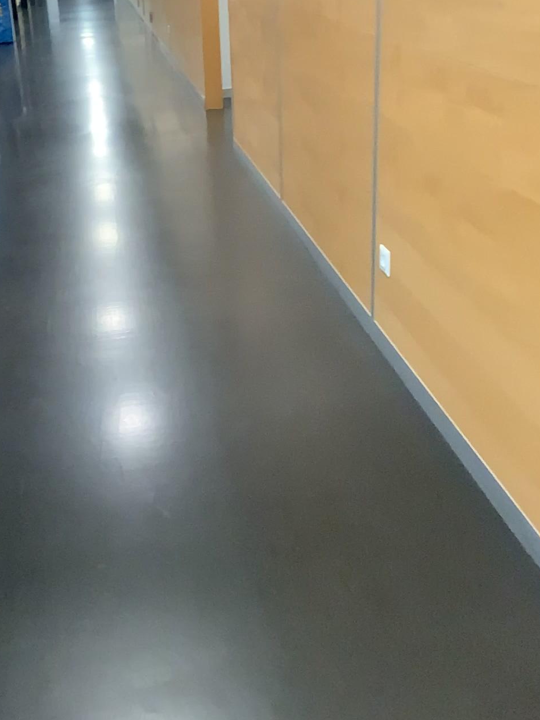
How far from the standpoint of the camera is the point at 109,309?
3.60 metres

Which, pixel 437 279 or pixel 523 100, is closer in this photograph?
pixel 523 100

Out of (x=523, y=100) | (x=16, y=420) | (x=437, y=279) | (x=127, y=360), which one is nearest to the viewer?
(x=523, y=100)

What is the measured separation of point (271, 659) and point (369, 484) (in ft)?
2.23

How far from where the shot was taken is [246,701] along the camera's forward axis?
1.82 m

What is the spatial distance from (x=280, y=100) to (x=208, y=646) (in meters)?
3.02

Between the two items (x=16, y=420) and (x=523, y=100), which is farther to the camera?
(x=16, y=420)

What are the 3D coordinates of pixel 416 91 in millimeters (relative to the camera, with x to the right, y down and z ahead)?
(421, -766, 2561)

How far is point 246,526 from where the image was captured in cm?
233

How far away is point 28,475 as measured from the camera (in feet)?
8.32

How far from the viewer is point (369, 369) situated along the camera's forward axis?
307 cm

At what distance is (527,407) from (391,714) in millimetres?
743

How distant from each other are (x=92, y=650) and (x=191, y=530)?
446 millimetres

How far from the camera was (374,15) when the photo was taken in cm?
285

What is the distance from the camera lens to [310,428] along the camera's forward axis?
108 inches

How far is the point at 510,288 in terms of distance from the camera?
2.13 metres

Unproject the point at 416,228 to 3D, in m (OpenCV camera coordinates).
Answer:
(0.44, -0.40, 2.72)

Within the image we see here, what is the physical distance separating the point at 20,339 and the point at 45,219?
1491mm

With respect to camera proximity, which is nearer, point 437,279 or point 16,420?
point 437,279

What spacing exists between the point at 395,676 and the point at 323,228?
7.63ft

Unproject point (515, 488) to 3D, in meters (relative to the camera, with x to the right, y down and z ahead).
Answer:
(0.59, 0.31, 2.25)

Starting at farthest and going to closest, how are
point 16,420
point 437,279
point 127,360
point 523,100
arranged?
point 127,360 → point 16,420 → point 437,279 → point 523,100

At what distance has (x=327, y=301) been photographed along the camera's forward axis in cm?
363
